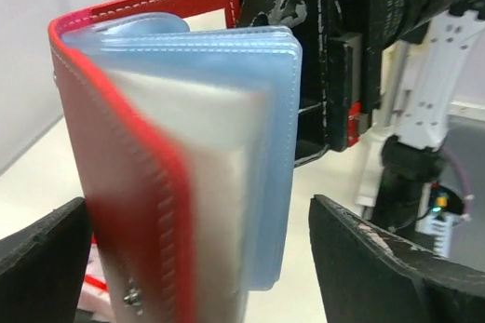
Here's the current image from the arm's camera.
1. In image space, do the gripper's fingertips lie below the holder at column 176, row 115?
Yes.
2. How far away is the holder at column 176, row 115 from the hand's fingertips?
I'd put it at 7.2 cm.
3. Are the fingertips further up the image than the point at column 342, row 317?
Yes.
